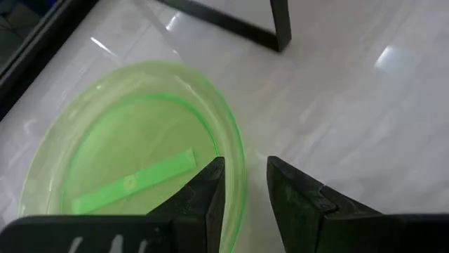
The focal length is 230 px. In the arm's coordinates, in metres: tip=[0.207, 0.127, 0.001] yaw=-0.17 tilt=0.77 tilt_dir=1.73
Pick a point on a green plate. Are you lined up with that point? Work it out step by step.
Green plate: at (133, 161)
Spot straight below the gripper: (254, 174)
Gap right in the picture ≈ -0.084 m
Gap up in the picture ≈ 0.014 m
Picture right, in the arm's axes = (cos(yaw), sin(yaw)) = (cos(-0.17), sin(-0.17)) = (0.986, -0.169)
Picture up, in the arm's axes = (-sin(yaw), cos(yaw)) = (0.169, 0.986)
Move = gap right * picture right + gap up * picture up = -0.084 * (0.986, -0.169) + 0.014 * (0.169, 0.986) = (-0.080, 0.028) m
Target = tip + move = (0.207, 0.127) + (-0.080, 0.028) = (0.127, 0.155) m
Distance to move = sqrt((-0.080)^2 + 0.028^2) = 0.085 m
Lined up (within 0.02 m)? 0.085 >= 0.02, so no
